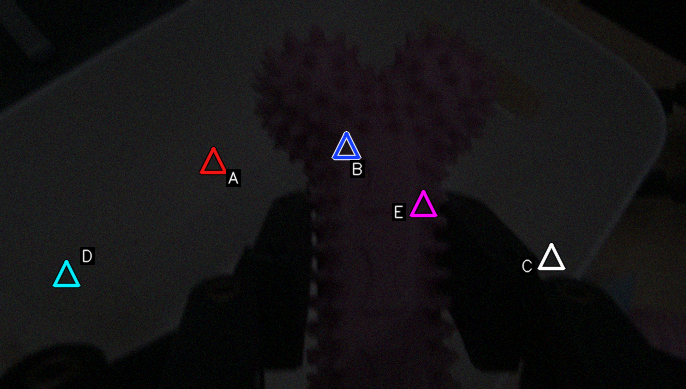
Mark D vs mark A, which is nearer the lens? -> Mark D.
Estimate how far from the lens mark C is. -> 6.8 in.
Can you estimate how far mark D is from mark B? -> 7.7 in.
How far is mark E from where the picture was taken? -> 3.5 in.
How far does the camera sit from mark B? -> 3.4 in.
